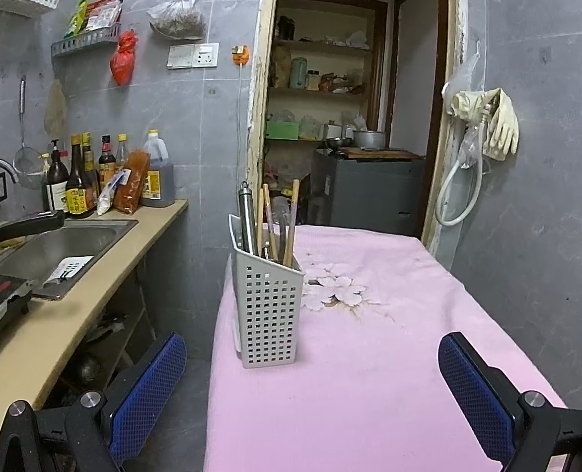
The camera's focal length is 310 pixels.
Work out how far the metal handle at pixel [246, 219] is from the camera's viewpoint.

The camera sees the metal handle at pixel [246, 219] at a depth of 392 millimeters.

Work out how far the spot at pixel [214, 48] is from the camera's viewpoint.

The camera sees the spot at pixel [214, 48] at a depth of 846 millimeters.

Work out how far the spot at pixel [270, 370] is from the camera's viewpoint.

The camera sees the spot at pixel [270, 370] at a depth of 361 millimeters.

Work out how far the spot at pixel [300, 93] is from the camera's viewpoint.

The camera sees the spot at pixel [300, 93] at a depth of 2163 millimeters.

Work out how far the spot at pixel [560, 188] is from the camera's viewpoint.

The camera sees the spot at pixel [560, 188] at a depth of 592 millimeters.

